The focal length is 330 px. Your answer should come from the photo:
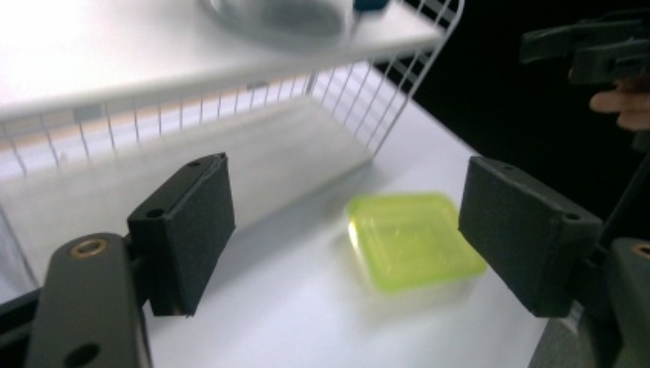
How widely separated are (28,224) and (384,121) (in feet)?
1.57

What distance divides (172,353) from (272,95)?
0.36 metres

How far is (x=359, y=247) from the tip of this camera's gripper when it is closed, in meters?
0.23

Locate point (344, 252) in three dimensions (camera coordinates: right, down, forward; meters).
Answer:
(0.022, 0.077, 0.379)

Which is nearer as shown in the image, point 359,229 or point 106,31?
point 106,31

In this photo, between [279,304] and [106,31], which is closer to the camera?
[106,31]

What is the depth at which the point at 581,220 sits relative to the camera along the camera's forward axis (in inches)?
2.80

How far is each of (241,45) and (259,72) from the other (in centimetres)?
2.4

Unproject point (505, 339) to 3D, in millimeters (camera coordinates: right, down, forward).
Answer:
(203, 175, 372)

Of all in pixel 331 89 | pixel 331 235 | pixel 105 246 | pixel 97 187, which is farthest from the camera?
pixel 331 89

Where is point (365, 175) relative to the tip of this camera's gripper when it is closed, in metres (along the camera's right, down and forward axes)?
(0.052, -0.008, 0.362)

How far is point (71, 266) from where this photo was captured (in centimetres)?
6.3

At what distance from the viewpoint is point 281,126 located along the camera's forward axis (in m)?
0.46

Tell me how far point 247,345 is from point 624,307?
0.28 m

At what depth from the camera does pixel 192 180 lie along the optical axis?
0.282 ft

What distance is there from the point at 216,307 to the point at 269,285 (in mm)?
52

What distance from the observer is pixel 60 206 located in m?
0.30

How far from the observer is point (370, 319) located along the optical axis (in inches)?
13.24

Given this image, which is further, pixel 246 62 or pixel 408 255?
pixel 408 255

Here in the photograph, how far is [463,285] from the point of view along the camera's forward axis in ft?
1.32

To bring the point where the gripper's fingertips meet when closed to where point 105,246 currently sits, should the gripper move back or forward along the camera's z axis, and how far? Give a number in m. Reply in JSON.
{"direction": "back", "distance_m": 0.039}

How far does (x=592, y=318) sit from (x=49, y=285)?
105mm

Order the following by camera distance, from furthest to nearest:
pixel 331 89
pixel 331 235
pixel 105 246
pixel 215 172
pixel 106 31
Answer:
pixel 331 89 > pixel 331 235 > pixel 106 31 > pixel 215 172 > pixel 105 246

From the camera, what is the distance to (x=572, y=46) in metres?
0.29

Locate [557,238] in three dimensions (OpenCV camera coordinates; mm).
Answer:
(51, 12, 73)

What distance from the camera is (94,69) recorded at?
15.5 cm

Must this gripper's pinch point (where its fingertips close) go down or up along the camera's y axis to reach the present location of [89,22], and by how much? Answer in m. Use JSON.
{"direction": "up", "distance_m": 0.084}
